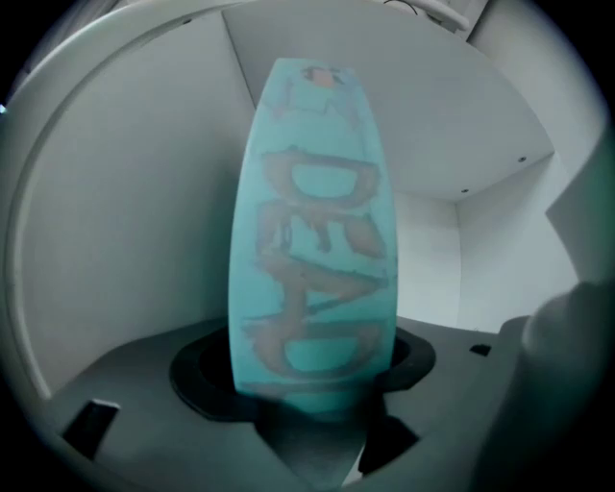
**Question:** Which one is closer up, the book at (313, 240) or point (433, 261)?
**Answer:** book at (313, 240)

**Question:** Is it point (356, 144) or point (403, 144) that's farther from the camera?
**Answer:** point (403, 144)

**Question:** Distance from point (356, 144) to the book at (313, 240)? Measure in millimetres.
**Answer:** 53

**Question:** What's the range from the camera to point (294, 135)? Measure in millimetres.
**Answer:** 61

